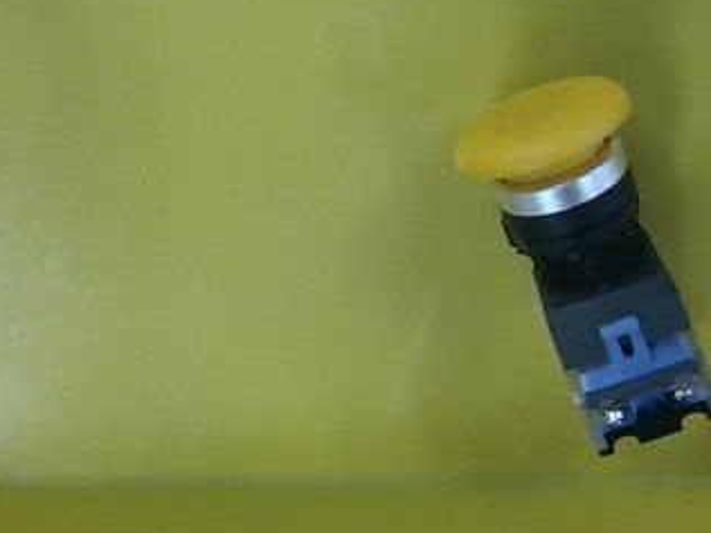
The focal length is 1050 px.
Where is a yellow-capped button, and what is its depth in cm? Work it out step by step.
Pixel: (550, 129)
Endpoints: (455, 157), (630, 107)
Span in pixels = sqrt((630 - 455)^2 + (157 - 107)^2) = 182 px
Real span ≈ 3.8 cm
Depth = focal length * real span / span in pixels = 1050 * 3.8 / 182 = 21.9 cm
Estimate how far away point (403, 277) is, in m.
0.26
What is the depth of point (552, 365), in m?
0.26
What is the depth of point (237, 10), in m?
0.24
